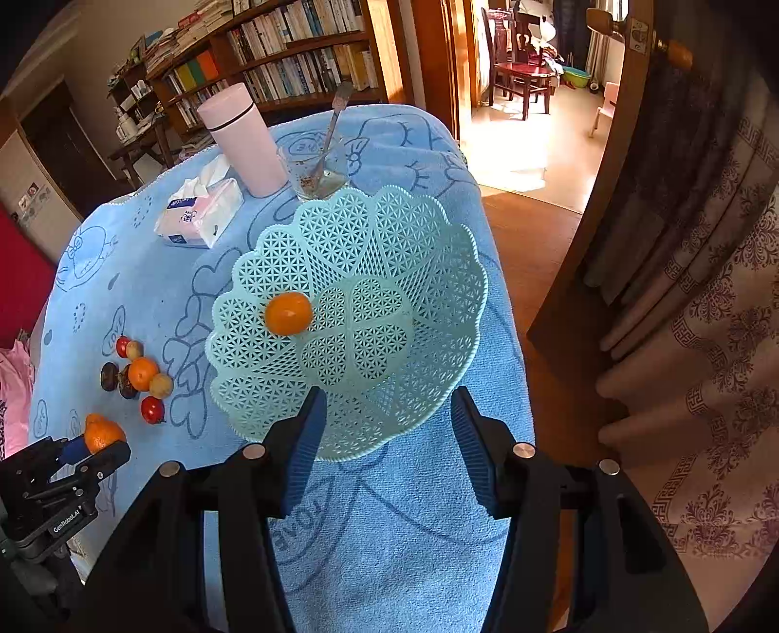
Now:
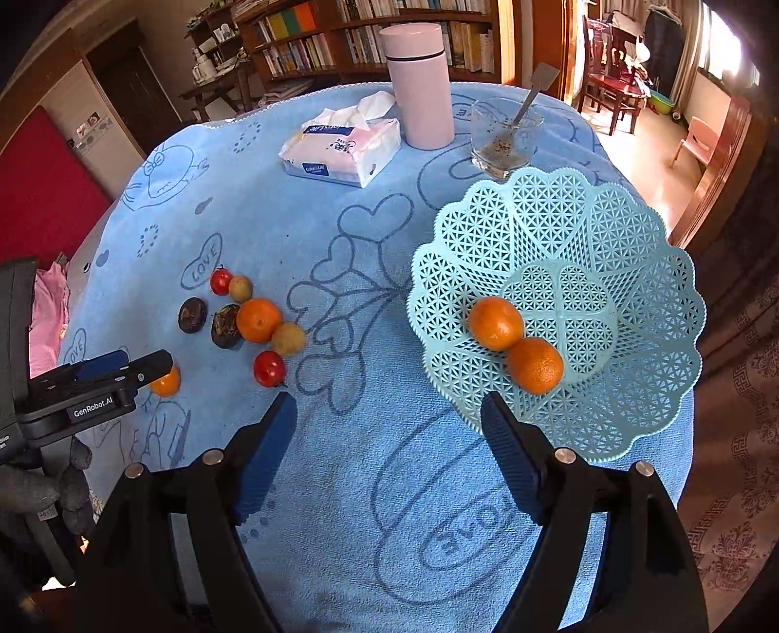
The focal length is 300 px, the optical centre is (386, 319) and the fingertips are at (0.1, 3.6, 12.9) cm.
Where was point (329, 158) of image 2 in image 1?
[182, 229]
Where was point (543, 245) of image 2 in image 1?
[339, 267]
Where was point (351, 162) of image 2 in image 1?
[195, 230]
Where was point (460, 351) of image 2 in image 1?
[256, 375]
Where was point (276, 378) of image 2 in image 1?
[156, 416]
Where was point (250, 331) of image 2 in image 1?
[137, 384]
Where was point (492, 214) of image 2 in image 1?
[286, 252]
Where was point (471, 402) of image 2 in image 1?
[251, 415]
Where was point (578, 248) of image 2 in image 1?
[371, 259]
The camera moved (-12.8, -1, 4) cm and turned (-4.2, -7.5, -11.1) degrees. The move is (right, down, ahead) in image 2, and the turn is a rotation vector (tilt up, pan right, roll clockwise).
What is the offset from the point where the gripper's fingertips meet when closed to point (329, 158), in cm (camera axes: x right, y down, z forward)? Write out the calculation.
Same point in image 1: (182, 229)
Lens distortion: too large to triangulate
Depth by eye ≈ 28.1 cm
Right of the camera ≈ -6.0 cm
Down from the camera ≈ -17.1 cm
Offset = (right, down, depth) - fingertips = (-6.0, -17.1, 28.1) - (0.1, 3.6, 12.9) = (-6.1, -20.7, 15.2) cm
Between the fingers? no
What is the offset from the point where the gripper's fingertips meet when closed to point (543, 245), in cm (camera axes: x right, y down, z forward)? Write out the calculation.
Same point in image 1: (339, 267)
Lens distortion: too large to triangulate
Depth by eye ≈ 21.9 cm
Right of the camera ≈ 13.1 cm
Down from the camera ≈ -6.1 cm
Offset = (right, down, depth) - fingertips = (13.1, -6.1, 21.9) - (0.1, 3.6, 12.9) = (13.0, -9.7, 9.0) cm
Between the fingers? no
